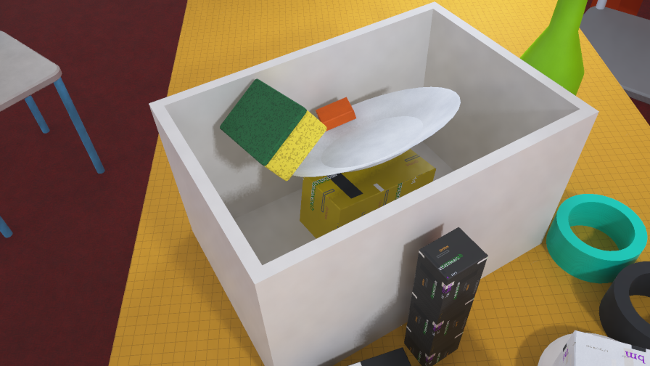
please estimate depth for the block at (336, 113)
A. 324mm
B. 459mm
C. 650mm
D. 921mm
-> C. 650mm
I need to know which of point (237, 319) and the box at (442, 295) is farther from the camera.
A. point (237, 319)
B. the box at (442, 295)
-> A. point (237, 319)
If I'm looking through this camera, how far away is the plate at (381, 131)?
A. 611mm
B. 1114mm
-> A. 611mm
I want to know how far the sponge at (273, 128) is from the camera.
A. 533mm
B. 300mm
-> A. 533mm
